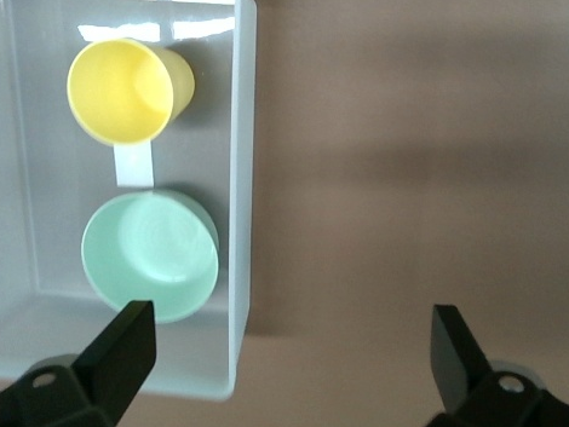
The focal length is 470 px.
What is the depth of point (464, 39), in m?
0.385
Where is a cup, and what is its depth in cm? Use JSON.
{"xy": [149, 243], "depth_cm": 44.7}
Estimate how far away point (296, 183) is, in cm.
42.3
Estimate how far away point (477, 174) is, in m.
0.411
